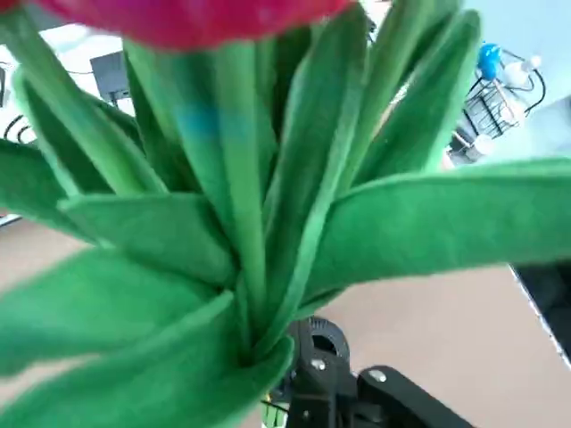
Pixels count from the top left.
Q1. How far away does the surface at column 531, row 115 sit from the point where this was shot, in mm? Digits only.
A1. 1860

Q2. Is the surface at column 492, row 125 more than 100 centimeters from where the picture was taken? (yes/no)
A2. yes

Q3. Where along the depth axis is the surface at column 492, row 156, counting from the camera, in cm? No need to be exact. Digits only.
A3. 176

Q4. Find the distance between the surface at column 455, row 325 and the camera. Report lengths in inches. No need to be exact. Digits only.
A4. 26

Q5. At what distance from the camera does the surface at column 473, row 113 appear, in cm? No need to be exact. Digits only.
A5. 181

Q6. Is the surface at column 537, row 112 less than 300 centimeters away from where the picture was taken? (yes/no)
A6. yes

